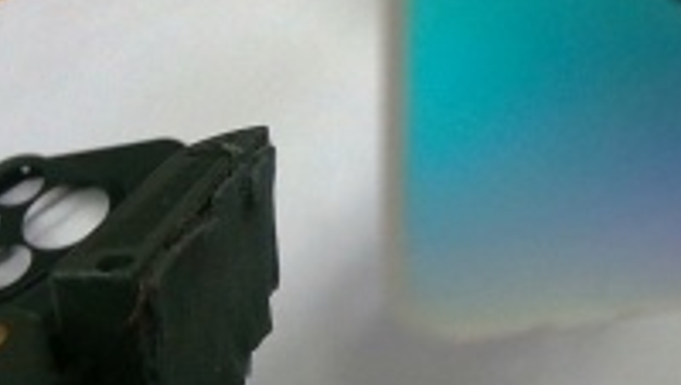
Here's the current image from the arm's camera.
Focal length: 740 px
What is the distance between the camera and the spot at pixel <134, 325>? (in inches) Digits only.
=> 2.7
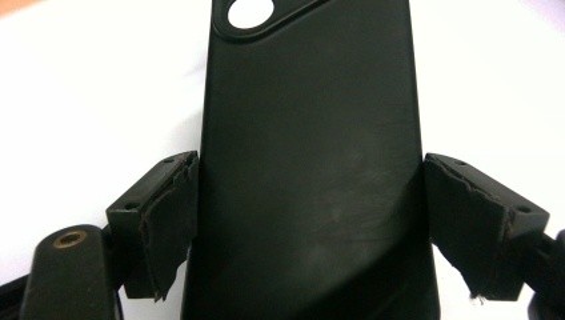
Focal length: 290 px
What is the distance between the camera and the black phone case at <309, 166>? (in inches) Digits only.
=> 3.3
